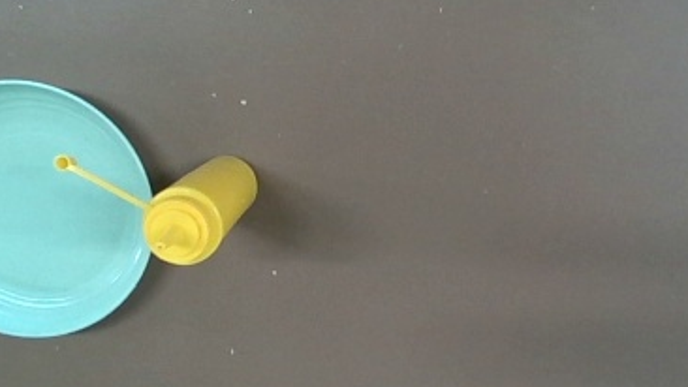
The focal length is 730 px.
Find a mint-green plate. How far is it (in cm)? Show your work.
Position in the image: (14, 241)
Opposite edges: (20, 81), (20, 335)
Apparent span = 335 - 81 = 254 px
Real span ≈ 19.7 cm
Depth = focal length * real span / apparent span = 730 * 19.7 / 254 = 56.6 cm
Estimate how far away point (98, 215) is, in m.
0.564
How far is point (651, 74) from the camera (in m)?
0.553
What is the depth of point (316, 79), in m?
0.552
